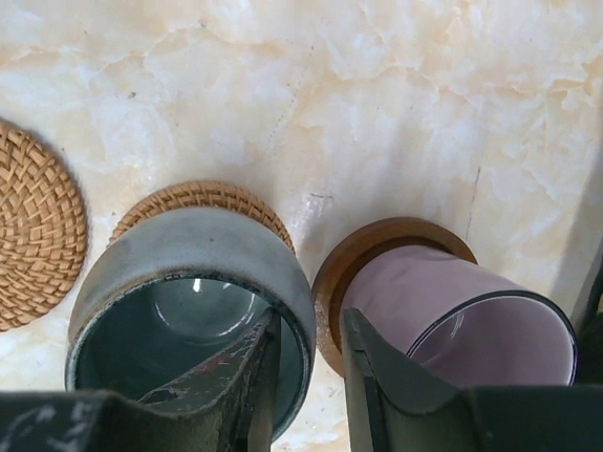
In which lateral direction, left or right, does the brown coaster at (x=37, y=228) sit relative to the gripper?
Left
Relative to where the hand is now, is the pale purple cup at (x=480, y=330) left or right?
Right
